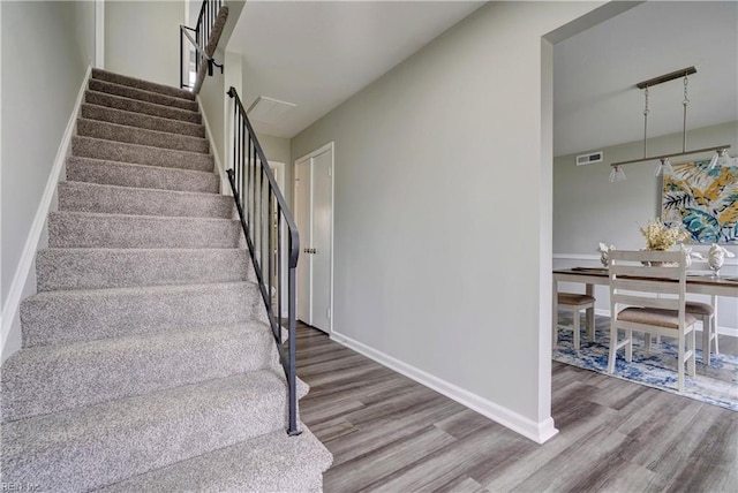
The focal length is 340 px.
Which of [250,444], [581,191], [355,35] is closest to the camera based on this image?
[250,444]

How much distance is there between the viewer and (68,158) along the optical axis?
2.23 m

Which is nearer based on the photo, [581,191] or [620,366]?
[620,366]

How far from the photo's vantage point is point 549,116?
1862 millimetres

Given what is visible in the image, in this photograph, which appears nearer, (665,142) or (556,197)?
(665,142)

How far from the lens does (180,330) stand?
1.69m

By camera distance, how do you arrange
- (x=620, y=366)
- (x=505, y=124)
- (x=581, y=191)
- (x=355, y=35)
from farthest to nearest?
(x=581, y=191) > (x=620, y=366) > (x=355, y=35) > (x=505, y=124)

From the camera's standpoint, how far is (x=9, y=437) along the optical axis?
109cm

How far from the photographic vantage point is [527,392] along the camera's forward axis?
1.88 m

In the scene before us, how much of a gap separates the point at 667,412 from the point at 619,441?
595mm

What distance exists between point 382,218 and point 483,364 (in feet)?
4.86

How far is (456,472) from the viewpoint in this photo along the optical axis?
159 cm

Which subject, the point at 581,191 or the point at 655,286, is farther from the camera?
the point at 581,191

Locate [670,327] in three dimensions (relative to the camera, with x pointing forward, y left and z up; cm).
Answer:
(249, -221, -60)

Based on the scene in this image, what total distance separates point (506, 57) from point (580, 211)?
4186 millimetres

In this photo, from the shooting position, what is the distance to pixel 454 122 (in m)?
2.31

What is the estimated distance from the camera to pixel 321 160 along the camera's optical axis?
401cm

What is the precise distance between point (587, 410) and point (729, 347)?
8.67 feet

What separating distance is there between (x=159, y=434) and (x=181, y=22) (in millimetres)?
5896

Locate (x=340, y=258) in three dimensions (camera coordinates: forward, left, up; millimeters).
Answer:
(3664, 305, -131)

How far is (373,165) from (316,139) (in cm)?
124

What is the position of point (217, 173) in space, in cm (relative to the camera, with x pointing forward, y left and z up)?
(283, 126, 61)

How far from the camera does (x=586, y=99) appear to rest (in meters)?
3.38
